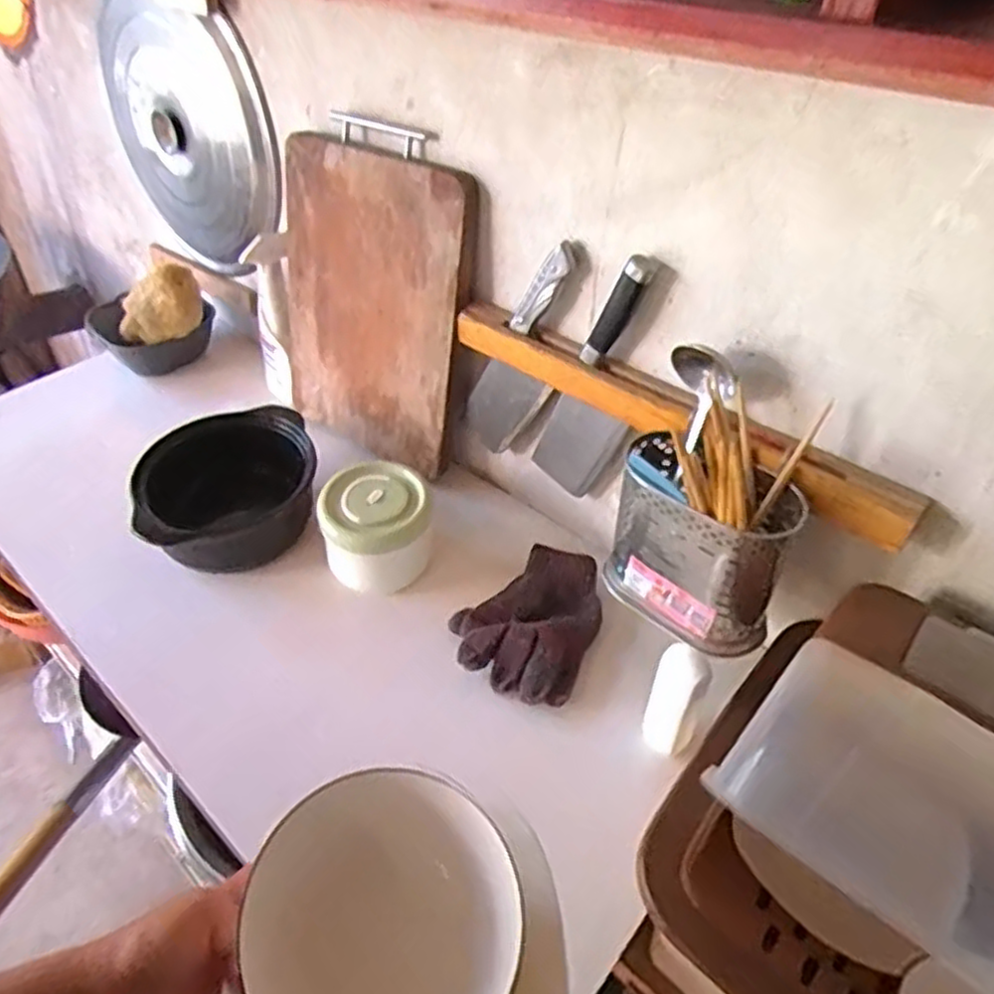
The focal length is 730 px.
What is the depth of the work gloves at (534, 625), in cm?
79.8
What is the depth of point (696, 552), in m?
0.648
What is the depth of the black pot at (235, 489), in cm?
92.4
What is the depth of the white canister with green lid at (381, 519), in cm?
84.8
